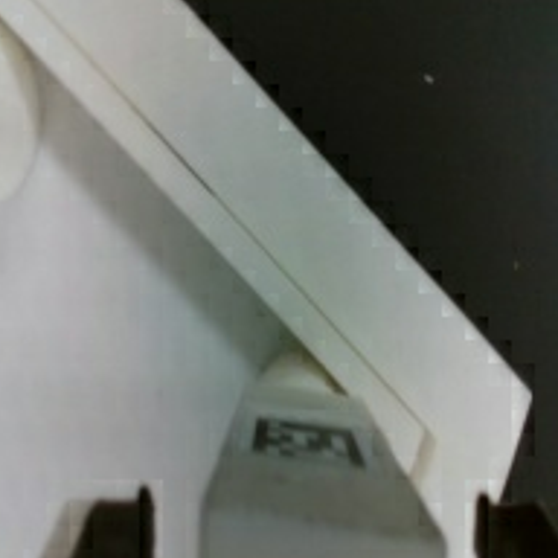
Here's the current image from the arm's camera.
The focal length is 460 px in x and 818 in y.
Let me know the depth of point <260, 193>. That's 0.123 meters.
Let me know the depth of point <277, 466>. That's 0.072 meters.
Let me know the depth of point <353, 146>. That's 0.151 meters.
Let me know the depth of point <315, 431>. That's 0.088 meters.
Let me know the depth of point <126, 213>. That's 0.149 meters.
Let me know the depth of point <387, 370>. That's 0.125 meters.
